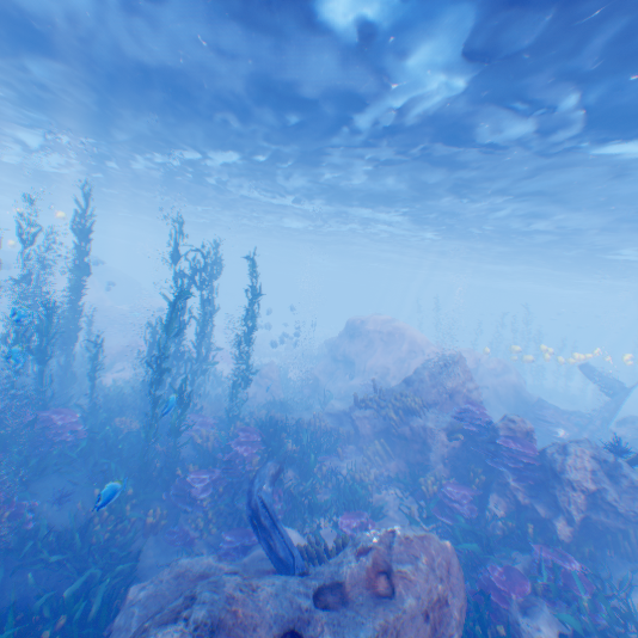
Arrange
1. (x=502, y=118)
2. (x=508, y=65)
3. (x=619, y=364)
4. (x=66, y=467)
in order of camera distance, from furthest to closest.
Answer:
(x=619, y=364) > (x=502, y=118) > (x=66, y=467) > (x=508, y=65)

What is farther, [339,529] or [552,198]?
[552,198]

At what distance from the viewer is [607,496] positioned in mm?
8858

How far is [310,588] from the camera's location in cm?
591

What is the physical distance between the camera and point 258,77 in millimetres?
11691

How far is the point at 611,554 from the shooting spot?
9.07 m

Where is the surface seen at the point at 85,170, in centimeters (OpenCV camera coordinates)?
(-1624, -1042, 2626)

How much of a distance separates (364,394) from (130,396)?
10069 millimetres

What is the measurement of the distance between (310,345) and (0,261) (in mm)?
34257

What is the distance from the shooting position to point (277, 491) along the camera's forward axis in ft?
37.0

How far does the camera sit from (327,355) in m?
26.3

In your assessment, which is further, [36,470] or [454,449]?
[454,449]

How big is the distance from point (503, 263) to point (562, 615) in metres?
39.0

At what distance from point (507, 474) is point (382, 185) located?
610 inches

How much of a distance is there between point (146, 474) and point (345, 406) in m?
7.86

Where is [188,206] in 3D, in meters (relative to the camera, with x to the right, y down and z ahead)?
(-11.66, -10.18, 33.75)

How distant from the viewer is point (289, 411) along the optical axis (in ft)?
64.8

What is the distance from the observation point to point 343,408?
16263mm

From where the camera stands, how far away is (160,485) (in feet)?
38.0

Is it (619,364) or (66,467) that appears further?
(619,364)

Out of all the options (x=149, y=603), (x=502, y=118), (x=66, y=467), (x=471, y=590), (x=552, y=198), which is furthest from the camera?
(x=552, y=198)

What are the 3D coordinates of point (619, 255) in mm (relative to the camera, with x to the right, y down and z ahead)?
(23589, -5095, 29362)

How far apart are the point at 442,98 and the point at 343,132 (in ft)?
14.4
